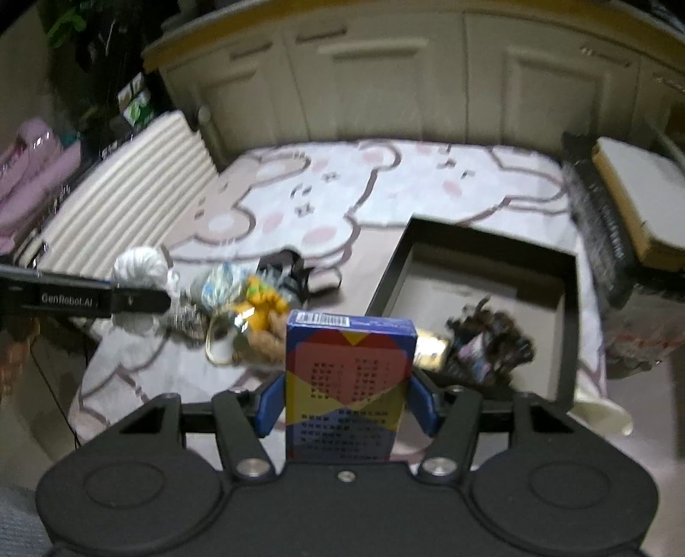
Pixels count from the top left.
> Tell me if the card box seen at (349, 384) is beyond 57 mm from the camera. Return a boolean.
True
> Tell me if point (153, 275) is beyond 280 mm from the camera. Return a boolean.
False
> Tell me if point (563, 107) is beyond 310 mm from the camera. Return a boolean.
True
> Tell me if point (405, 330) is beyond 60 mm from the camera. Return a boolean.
True
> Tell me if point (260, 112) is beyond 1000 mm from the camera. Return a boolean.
False
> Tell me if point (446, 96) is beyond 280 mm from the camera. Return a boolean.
True
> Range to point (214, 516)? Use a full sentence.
As far as I can tell, point (214, 516) is 40 mm from the camera.
